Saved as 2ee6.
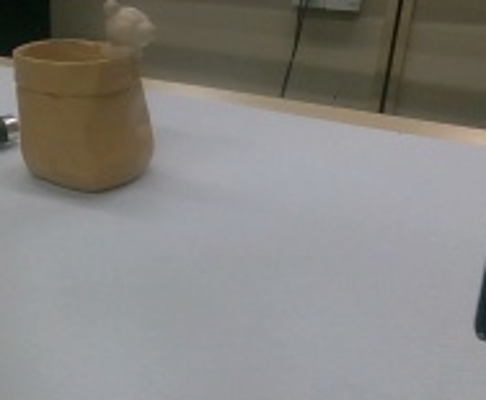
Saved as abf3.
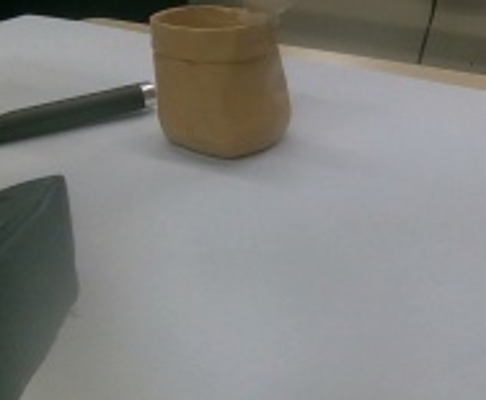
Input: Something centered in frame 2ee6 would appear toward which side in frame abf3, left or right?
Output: Right.
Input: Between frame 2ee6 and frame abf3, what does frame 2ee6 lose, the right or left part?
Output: Left.
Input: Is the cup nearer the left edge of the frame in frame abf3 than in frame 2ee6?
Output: No.
